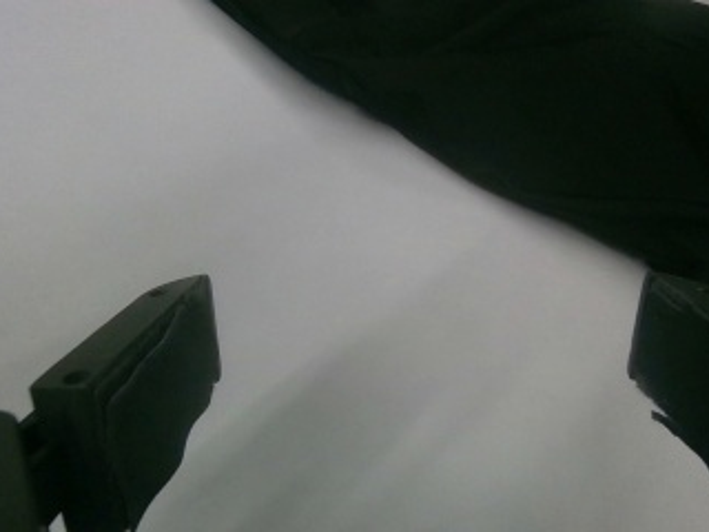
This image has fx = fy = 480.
Judging from the image, how far is the surface at column 47, row 238 from the surface at column 701, row 397 in cm? Answer in a sentence.
distance from the surface at column 47, row 238 to the surface at column 701, row 397 is roughly 17.6cm

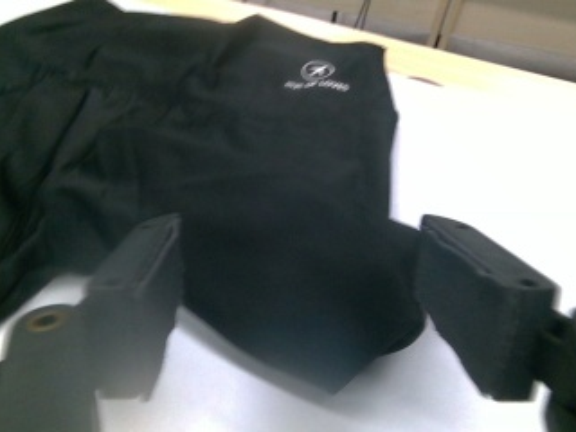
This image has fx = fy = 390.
Judging from the image, how far is the surface at column 342, row 197 from the surface at column 517, row 27 in cm? Answer in a sentence.
distance from the surface at column 342, row 197 to the surface at column 517, row 27 is roughly 140.4cm

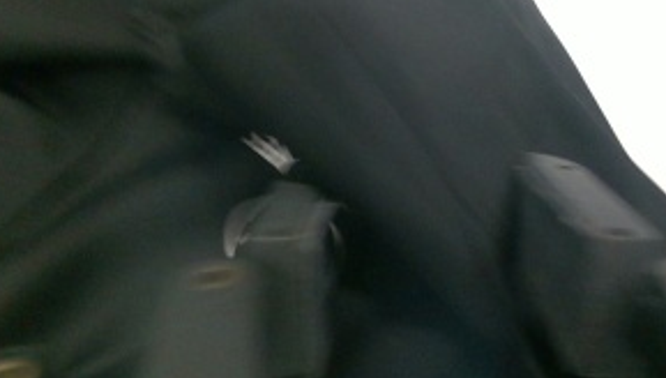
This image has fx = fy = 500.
Judging from the image, how far is the surface at column 574, row 21 from the surface at column 492, row 56 in cm? Answer in a sentence.
distance from the surface at column 574, row 21 to the surface at column 492, row 56 is roughly 7.8cm

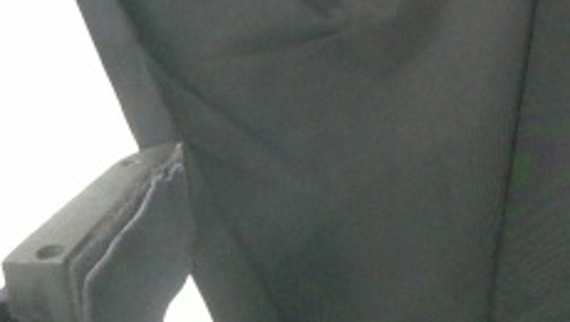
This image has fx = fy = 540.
Judging from the image, how far is the surface at column 417, row 30 from the surface at column 142, row 38 in cm? Answer in a sentence.
distance from the surface at column 417, row 30 to the surface at column 142, row 38 is roughly 8.9cm

